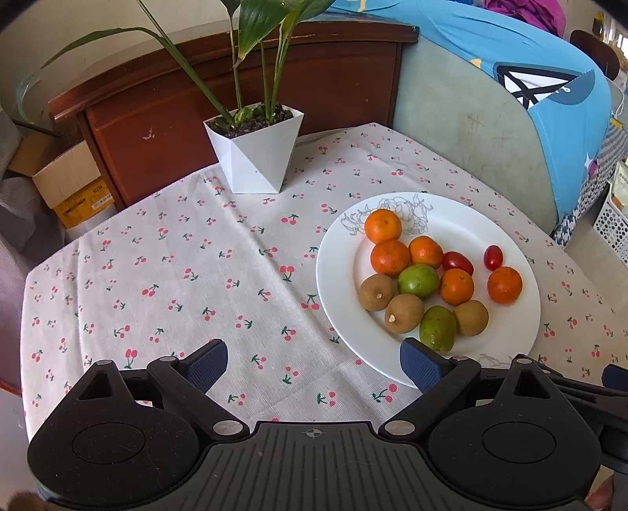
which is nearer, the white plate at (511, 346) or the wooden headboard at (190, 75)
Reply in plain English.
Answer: The white plate is in front.
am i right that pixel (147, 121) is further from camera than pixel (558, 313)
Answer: Yes.
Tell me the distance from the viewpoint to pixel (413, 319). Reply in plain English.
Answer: I'd estimate 19.1 centimetres.
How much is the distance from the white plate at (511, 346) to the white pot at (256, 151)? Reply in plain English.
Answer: Just about 28.7 centimetres.
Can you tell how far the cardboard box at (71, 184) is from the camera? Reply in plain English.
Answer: Its depth is about 33.2 centimetres.
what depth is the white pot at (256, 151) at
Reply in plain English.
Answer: That's 26.9 centimetres.
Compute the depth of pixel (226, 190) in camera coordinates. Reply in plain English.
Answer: Looks like 33.4 centimetres.
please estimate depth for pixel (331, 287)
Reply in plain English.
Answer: It's 22.4 centimetres away.
